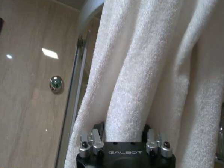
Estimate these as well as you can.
Query: What's the depth of the surface at <7, 73> in this frame?
1. 53.7 cm
2. 87.0 cm
3. 33.1 cm
Result: 2.
Query: i need the depth for the surface at <26, 92>
1. 86.6 cm
2. 41.1 cm
Result: 1.
Query: At what distance from the camera does the surface at <48, 106> appear?
1. 87.1 cm
2. 143.2 cm
Result: 1.
Query: How far back from the lens is the surface at <50, 150>?
1. 81.9 cm
2. 48.0 cm
Result: 1.
Query: How far back from the lens is the surface at <3, 97>?
1. 84.0 cm
2. 56.8 cm
Result: 1.
